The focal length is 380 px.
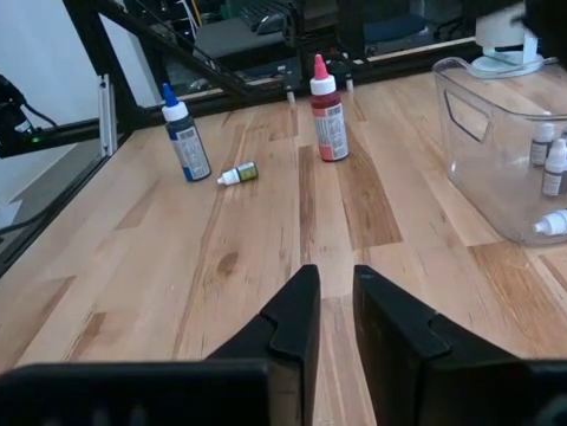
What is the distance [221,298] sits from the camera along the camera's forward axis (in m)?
0.308

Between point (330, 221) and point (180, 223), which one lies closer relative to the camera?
point (330, 221)

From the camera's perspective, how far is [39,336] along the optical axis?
317 mm

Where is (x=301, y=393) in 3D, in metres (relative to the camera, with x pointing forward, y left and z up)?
(0.063, -0.003, -0.030)

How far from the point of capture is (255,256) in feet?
1.126

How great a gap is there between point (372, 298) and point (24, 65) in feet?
9.372

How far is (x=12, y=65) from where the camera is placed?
7.366ft

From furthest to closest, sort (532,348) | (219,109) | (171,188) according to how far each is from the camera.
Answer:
(219,109)
(171,188)
(532,348)

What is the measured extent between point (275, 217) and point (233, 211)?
0.184 ft

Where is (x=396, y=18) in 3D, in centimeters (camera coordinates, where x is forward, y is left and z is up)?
(224.7, -67.5, 116.1)

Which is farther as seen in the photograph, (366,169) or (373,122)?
(373,122)

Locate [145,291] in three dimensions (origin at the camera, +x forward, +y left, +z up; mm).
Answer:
(336, 119, -68)

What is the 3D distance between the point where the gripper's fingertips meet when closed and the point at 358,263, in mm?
204

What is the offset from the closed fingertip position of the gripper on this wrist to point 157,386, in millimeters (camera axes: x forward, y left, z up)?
(-73, 27, 3)

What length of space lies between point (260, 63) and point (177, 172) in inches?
22.48

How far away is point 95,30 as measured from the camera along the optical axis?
2.205 feet

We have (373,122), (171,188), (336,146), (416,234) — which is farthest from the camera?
(373,122)

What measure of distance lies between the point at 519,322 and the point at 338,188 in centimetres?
21.9

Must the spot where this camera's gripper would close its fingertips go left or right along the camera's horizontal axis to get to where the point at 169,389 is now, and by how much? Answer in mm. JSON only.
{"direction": "left", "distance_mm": 26}

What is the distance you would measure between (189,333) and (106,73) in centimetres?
59.9

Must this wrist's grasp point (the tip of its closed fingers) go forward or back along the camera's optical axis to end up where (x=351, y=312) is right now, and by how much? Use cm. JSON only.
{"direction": "forward", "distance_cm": 15.7}

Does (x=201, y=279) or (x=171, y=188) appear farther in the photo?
(x=171, y=188)

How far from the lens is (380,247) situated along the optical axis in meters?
0.315

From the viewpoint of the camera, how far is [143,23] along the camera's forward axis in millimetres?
665

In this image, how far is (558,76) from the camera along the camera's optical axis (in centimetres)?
53.9

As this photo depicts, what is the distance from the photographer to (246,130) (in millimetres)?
622

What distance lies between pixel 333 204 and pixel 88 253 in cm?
26.3
